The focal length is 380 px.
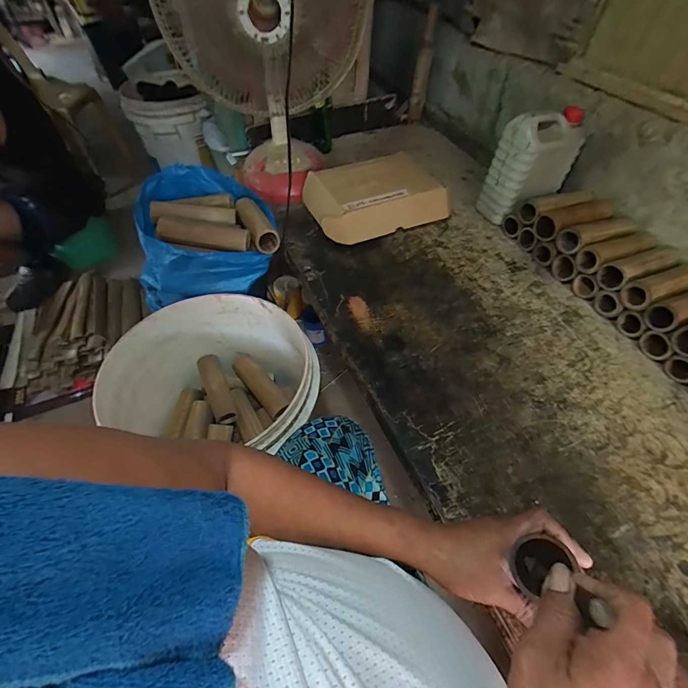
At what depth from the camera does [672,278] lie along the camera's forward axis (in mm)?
715

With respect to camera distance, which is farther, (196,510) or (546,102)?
(546,102)

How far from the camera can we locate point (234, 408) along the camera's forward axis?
0.873m

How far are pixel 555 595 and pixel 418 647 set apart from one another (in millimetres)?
108

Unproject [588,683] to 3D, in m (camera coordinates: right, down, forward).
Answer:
(0.133, 0.185, 0.208)

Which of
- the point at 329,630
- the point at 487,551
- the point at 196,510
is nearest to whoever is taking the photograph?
the point at 196,510

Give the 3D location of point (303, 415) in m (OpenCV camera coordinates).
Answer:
(-0.074, 0.130, 0.696)

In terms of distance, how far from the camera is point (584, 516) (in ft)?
1.707

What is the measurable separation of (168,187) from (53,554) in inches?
36.80

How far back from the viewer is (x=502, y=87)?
102.5 cm

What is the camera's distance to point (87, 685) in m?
0.155

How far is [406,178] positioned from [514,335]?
0.466 meters

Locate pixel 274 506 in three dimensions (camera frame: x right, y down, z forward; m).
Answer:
(-0.069, 0.162, 0.379)

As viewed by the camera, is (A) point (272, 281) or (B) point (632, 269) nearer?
(B) point (632, 269)

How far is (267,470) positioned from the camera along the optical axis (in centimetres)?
39.9

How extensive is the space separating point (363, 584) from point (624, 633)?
186 millimetres

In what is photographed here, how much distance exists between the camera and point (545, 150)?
807mm

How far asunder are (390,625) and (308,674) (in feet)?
0.255

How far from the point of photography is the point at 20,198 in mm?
1299

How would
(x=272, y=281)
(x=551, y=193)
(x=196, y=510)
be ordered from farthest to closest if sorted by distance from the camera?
1. (x=272, y=281)
2. (x=551, y=193)
3. (x=196, y=510)

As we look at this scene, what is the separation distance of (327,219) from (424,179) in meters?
0.276

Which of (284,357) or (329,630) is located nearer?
(329,630)

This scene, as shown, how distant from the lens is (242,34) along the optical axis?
0.687 m
